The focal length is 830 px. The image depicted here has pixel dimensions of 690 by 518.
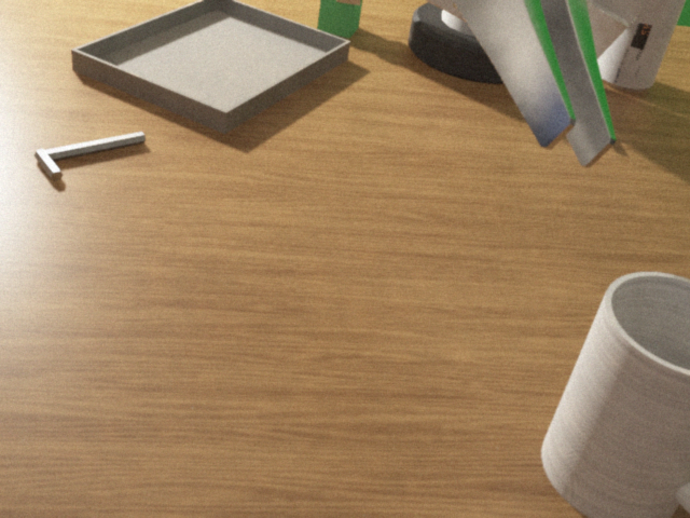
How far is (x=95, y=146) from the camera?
2.008 feet

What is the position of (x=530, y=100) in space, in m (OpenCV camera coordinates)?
(0.074, -0.063, 0.331)

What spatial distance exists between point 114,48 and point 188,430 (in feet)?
1.459

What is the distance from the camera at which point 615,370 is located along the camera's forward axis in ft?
1.214

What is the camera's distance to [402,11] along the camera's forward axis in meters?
0.947

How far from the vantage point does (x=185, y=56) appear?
0.763 metres

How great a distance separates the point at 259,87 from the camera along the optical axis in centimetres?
73.3

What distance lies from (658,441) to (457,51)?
515 millimetres

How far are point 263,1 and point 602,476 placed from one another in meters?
0.674

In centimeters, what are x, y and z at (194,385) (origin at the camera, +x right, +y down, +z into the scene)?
(-8.0, 6.8, 44.6)

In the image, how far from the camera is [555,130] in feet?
1.038

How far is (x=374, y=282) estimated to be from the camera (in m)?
0.540

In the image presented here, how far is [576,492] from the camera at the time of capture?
41.1cm

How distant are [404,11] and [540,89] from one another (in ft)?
2.151

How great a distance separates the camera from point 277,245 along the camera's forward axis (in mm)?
557

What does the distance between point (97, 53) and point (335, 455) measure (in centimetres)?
46.7

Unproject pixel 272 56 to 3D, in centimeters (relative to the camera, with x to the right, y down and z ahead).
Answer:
(-6.9, -19.1, 79.0)
